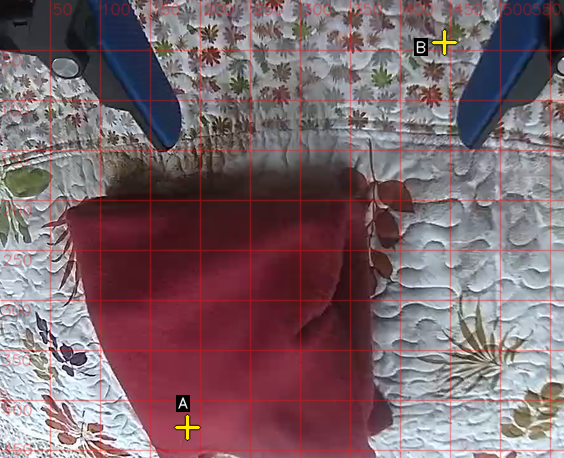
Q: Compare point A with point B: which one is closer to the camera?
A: point B
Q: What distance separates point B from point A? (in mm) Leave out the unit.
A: 348
